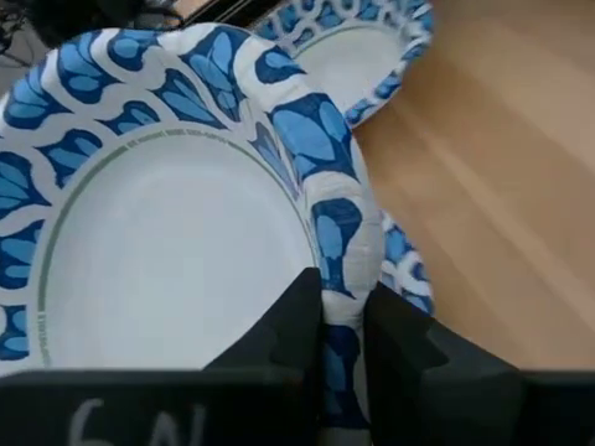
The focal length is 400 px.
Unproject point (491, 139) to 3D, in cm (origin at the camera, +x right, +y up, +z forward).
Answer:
(13.0, 5.6, 26.5)

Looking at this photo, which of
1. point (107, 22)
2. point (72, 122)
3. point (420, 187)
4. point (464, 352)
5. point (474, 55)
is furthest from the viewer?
point (107, 22)

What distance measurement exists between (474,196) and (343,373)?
20.6 centimetres

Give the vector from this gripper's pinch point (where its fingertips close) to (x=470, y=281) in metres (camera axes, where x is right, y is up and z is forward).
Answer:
(0.089, -0.015, 0.120)

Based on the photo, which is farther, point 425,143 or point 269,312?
point 425,143

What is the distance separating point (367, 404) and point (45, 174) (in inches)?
6.02

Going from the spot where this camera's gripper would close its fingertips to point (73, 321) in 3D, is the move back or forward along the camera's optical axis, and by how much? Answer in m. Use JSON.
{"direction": "forward", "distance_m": 0.058}

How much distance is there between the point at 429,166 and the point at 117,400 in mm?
272

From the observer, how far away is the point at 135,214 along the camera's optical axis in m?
0.17

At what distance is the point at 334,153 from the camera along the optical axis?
8.8cm

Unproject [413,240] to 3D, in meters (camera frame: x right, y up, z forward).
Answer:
(0.075, -0.012, 0.257)

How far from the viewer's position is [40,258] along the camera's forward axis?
0.549 feet

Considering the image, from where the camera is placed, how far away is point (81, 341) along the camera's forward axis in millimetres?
165

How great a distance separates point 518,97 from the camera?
0.27 metres

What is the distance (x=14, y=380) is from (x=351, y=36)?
0.39m

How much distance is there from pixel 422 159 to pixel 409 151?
12mm

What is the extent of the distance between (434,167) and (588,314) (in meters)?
0.12

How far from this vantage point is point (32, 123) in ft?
0.49

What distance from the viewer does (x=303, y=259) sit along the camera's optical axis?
0.13 metres

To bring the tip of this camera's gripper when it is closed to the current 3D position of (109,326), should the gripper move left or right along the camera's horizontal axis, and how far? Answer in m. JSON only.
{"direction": "left", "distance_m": 0.089}

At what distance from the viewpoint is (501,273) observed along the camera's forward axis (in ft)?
0.73

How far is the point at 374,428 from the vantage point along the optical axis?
8.5 centimetres

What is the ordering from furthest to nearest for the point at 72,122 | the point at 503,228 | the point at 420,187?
the point at 420,187
the point at 503,228
the point at 72,122

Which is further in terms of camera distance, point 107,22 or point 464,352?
point 107,22

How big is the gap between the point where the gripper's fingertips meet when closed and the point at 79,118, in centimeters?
12.0

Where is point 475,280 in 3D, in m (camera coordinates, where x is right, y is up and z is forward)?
(0.102, -0.033, 0.228)

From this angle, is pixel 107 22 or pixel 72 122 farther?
pixel 107 22
